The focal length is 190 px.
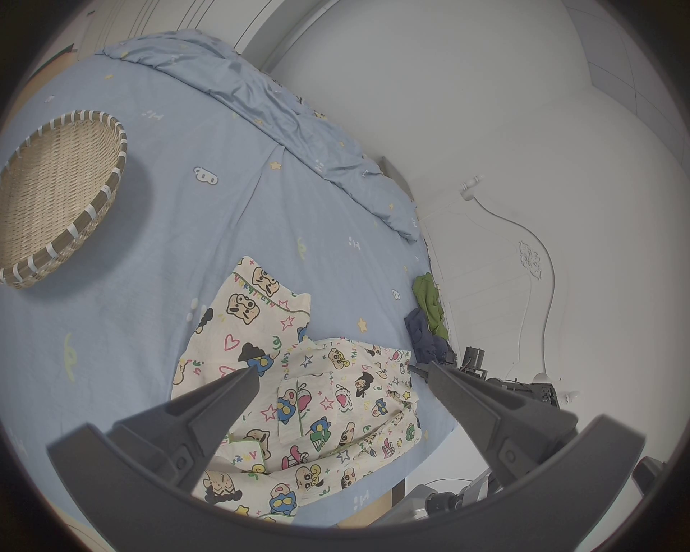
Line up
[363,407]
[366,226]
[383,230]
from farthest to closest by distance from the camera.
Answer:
[383,230], [366,226], [363,407]

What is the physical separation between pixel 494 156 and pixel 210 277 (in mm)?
1801

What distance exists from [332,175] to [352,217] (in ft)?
0.522

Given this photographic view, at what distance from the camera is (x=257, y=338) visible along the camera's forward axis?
253 millimetres

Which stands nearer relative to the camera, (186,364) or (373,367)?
(186,364)

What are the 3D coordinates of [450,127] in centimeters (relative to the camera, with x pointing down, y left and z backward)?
(-125.4, -89.1, -118.0)

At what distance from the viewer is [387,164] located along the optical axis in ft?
4.644

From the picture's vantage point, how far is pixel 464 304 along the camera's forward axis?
92.4cm

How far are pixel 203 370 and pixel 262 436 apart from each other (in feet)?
0.388

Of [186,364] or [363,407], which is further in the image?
[363,407]

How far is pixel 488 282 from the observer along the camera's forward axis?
85.6cm

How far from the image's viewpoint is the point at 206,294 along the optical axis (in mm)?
223

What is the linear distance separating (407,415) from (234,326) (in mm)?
461

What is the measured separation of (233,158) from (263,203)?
13.5cm

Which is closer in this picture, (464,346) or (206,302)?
(206,302)

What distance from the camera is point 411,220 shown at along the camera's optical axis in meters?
0.904

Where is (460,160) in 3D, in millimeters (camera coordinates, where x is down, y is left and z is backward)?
(-978, -982, -1260)

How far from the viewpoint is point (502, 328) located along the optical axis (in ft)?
2.406

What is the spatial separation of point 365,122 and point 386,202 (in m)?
1.023

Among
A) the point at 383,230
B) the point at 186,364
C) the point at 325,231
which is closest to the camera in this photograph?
the point at 186,364

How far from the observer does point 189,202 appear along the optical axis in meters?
0.238

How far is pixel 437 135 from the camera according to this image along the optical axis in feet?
4.163

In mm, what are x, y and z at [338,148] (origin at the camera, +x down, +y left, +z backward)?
(-479, 22, -619)
